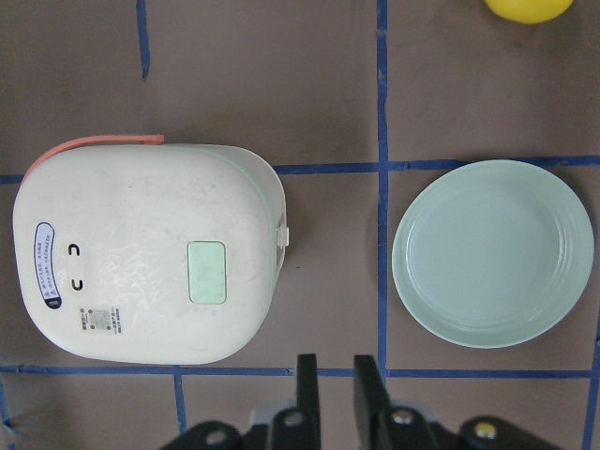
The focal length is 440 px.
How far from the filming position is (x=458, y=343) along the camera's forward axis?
18.78 inches

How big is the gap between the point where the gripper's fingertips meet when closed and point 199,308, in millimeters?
174

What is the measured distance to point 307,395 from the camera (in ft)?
0.421

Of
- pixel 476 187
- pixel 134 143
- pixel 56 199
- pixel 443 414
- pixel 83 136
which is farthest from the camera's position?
pixel 443 414

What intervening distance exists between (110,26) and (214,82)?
12.2 cm

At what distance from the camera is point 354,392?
130 mm

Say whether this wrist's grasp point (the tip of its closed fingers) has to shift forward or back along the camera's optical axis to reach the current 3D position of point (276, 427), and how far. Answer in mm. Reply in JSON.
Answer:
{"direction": "back", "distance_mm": 49}

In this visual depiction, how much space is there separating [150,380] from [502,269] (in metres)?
0.433

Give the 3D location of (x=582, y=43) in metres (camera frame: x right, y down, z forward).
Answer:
(0.272, -0.176, 0.420)

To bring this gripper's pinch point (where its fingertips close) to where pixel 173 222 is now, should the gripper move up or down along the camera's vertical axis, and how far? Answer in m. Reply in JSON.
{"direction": "up", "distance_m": 0.059}

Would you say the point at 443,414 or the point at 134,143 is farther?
the point at 443,414

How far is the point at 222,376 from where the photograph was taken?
53.0 centimetres

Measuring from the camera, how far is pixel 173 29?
1.469 ft

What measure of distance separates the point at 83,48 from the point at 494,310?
0.523m

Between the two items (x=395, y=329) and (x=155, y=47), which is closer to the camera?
(x=155, y=47)

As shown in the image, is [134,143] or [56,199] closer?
[56,199]

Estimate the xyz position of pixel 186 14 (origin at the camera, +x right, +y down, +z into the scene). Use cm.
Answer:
(-11.8, -21.5, 44.4)

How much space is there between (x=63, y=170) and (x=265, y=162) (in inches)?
7.32

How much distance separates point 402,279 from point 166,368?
1.003ft

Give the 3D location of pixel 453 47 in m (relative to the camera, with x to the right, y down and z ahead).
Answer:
(0.150, -0.176, 0.431)

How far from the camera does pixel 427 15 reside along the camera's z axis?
42.6cm

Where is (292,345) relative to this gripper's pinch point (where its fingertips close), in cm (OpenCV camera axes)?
(-2.2, 8.4, 35.3)

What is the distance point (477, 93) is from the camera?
1.437 feet

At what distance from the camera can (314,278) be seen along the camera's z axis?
1.618 feet

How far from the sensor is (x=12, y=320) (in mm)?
533

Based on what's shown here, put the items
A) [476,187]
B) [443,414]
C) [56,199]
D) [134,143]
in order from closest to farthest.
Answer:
[56,199] → [134,143] → [476,187] → [443,414]
